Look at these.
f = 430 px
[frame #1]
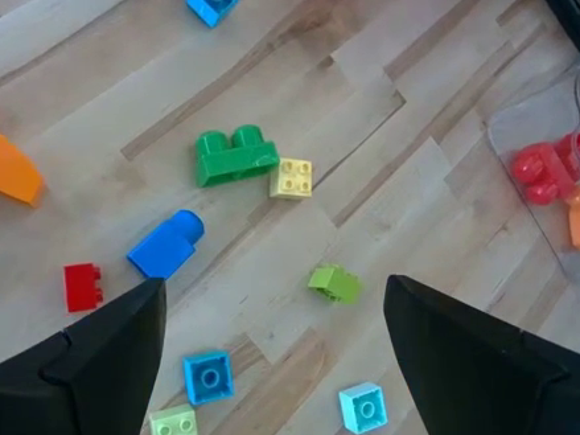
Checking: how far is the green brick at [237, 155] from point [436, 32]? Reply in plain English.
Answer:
11.7 inches or so.
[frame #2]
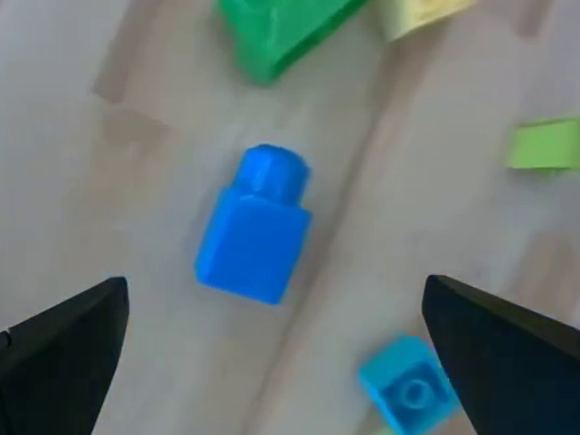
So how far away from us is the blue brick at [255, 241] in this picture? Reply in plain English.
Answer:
It's about 6.3 inches away.
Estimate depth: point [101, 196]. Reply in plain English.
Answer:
About 6.8 inches from the camera.
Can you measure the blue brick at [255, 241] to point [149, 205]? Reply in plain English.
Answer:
About 2.1 inches, straight-line.
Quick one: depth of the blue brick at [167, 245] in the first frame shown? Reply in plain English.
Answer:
That's 12.0 inches.
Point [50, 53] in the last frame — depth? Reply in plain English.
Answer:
About 6.3 inches.
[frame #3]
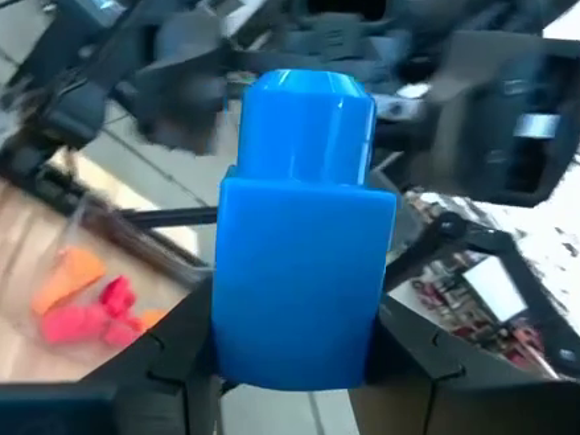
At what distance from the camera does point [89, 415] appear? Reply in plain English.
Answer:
I'd say 1.3 inches.
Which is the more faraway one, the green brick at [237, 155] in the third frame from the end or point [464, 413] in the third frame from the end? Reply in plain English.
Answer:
That's the green brick at [237, 155] in the third frame from the end.
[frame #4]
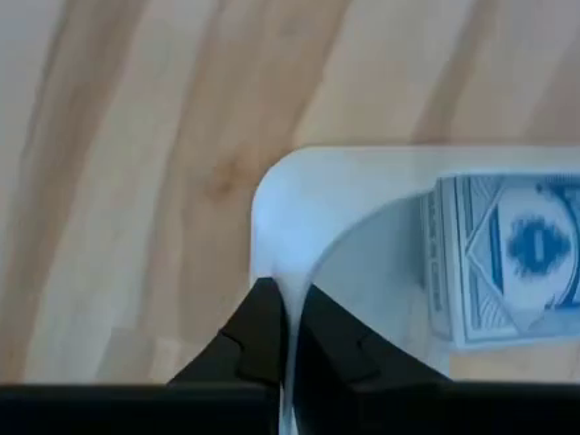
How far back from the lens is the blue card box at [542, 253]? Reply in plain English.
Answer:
Looks like 6.4 inches.
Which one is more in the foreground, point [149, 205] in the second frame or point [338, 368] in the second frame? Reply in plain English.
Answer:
Pretty sure it's point [149, 205] in the second frame.
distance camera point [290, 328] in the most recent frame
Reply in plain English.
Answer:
That's 3.4 inches.
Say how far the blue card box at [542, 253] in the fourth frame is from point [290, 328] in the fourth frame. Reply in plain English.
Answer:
Roughly 4.7 inches.
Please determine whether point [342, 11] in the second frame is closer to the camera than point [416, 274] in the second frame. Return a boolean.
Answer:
True
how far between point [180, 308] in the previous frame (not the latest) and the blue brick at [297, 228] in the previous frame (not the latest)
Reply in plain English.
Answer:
They're about 1.2 inches apart.
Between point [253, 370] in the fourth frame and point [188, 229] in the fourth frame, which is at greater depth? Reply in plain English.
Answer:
Point [188, 229] in the fourth frame, it's more distant.
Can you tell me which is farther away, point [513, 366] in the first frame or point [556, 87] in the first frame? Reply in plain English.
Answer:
Point [556, 87] in the first frame sits farther back.
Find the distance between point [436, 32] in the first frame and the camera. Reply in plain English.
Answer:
Around 19.3 inches.
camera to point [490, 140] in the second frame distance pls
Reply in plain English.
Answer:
8.6 inches or so.
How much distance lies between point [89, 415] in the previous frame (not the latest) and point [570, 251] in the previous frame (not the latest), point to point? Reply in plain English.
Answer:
It comes to 194.1 inches.
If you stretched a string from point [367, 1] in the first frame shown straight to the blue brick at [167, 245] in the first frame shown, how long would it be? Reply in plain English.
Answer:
About 13.1 inches, straight-line.
